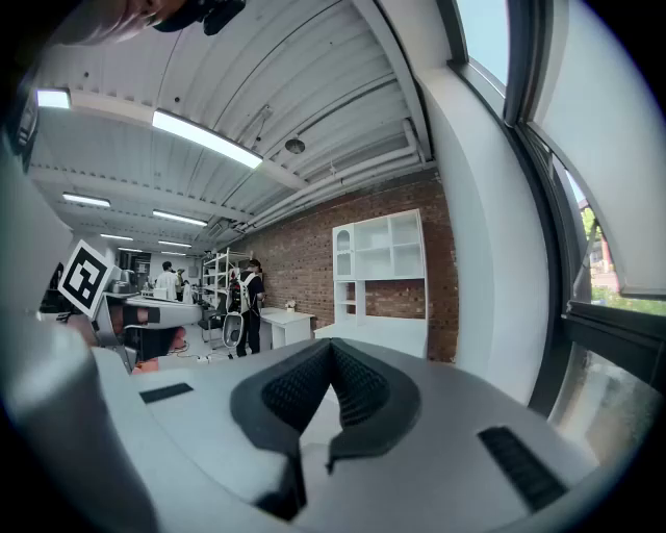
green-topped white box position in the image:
green-topped white box not found
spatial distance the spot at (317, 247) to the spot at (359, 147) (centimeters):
151
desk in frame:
yes
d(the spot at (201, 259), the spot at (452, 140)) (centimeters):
667
